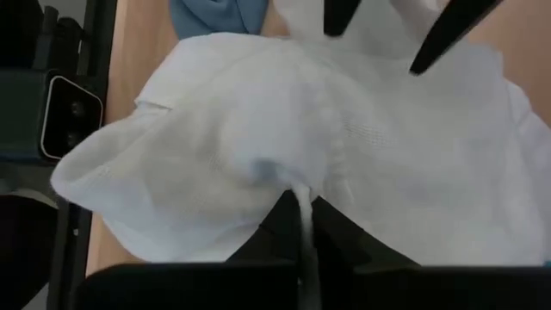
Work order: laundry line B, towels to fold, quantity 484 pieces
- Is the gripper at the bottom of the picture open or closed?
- Closed, pinching white fabric
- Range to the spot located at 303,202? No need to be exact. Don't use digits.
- nine centimetres
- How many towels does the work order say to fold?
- The work order says to fold 484 pieces.
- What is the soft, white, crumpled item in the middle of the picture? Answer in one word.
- Cloth
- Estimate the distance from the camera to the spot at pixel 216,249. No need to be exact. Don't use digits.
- eleven centimetres
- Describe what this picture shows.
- A black gripper pinches a piece of crumpled white fabric above a light wooden surface, with some blue-grey fabric at the top and dark equipment on the left.
